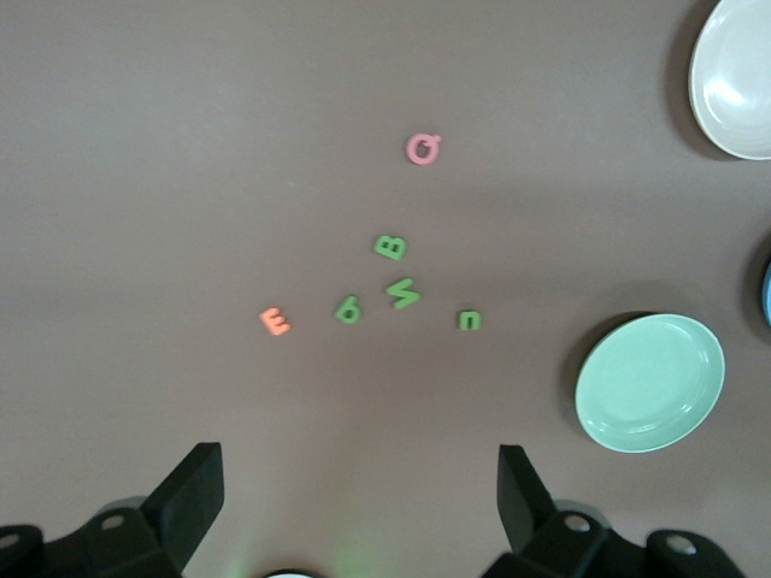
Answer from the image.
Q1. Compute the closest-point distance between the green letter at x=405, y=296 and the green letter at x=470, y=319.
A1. Approximately 5 centimeters

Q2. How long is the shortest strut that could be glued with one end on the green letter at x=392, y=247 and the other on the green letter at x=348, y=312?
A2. Approximately 6 centimeters

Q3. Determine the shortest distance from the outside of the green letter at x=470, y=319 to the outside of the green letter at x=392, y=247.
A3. Approximately 10 centimeters

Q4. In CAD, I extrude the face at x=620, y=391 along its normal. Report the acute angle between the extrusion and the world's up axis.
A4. Approximately 1°

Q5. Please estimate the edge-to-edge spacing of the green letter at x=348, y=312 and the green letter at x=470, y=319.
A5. Approximately 12 centimeters

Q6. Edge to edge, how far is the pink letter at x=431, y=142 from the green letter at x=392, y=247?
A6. Approximately 8 centimeters

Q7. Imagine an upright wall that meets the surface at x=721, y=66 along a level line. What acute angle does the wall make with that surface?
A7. Approximately 82°

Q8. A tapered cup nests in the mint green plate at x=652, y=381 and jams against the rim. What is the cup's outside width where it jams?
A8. Approximately 19 centimeters

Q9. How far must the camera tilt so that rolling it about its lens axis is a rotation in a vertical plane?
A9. Approximately 73°

